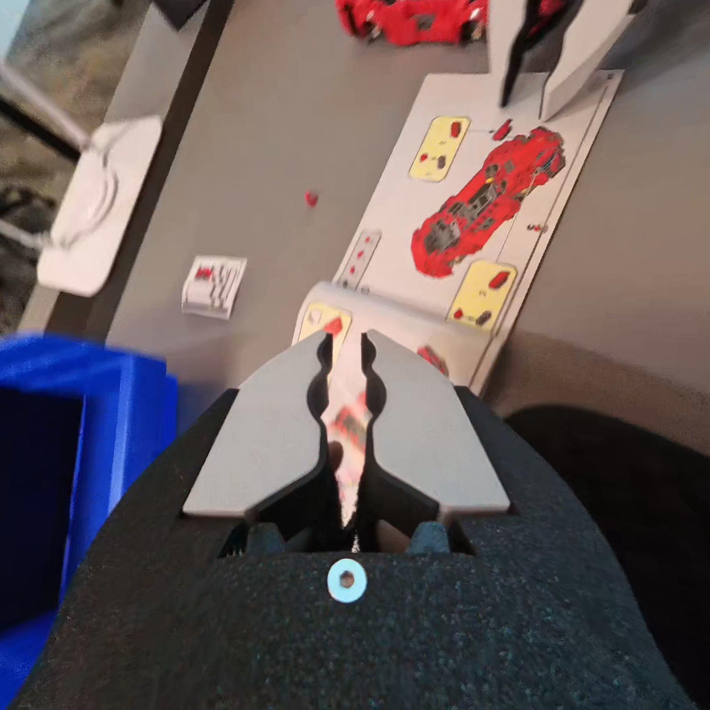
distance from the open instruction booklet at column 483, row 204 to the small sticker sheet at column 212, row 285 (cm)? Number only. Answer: 22.9
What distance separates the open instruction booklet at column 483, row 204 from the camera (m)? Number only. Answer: 0.213
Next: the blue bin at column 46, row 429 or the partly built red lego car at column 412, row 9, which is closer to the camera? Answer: partly built red lego car
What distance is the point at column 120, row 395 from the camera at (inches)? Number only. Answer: 8.6
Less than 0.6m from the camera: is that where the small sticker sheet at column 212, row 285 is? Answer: yes
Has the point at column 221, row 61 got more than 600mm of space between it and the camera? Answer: no
